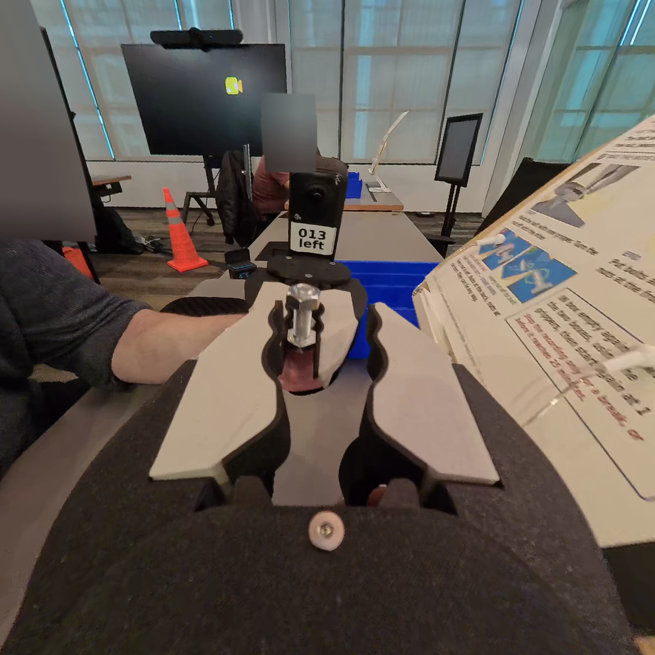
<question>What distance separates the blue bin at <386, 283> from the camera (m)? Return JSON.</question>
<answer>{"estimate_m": 0.623}</answer>
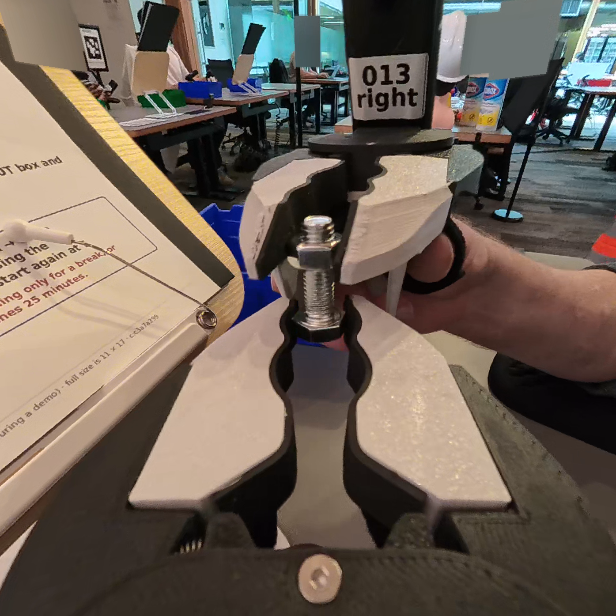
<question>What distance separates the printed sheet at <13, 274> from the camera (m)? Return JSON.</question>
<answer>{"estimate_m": 0.161}</answer>
